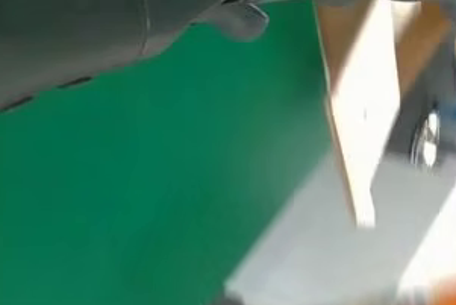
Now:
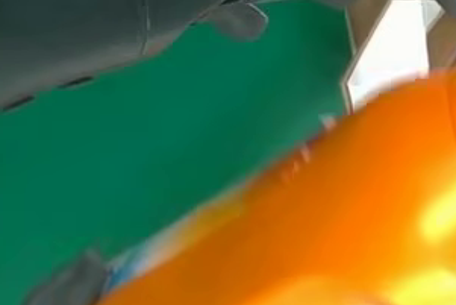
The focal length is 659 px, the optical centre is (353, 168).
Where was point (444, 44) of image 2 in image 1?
[408, 56]
